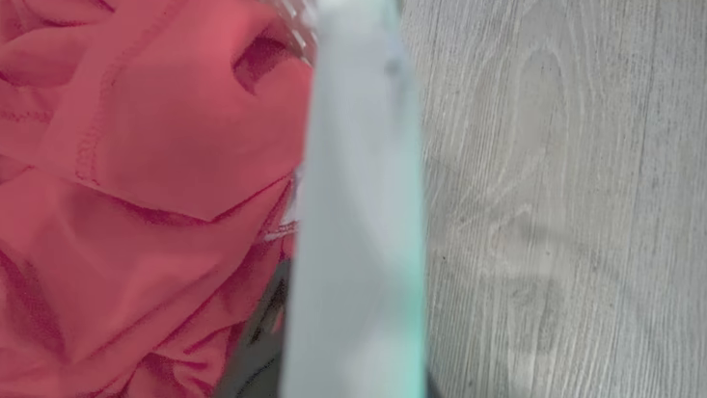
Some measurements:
Determine whether the spot at pixel (220, 304) is positioned farther from the camera than the spot at pixel (150, 133). Answer yes or no.
Answer:
yes
Which one is closer up, the spot at pixel (86, 257) or the spot at pixel (591, 338)?
Answer:
the spot at pixel (86, 257)
How far is the spot at pixel (132, 258) from where the picture was taken?
Answer:
around 5.1 in
How far away from the viewer does the spot at pixel (56, 320) sit?
Answer:
around 5.4 in
How far away does the spot at pixel (173, 252) sit from the point where this was shot?
Answer:
around 5.1 in
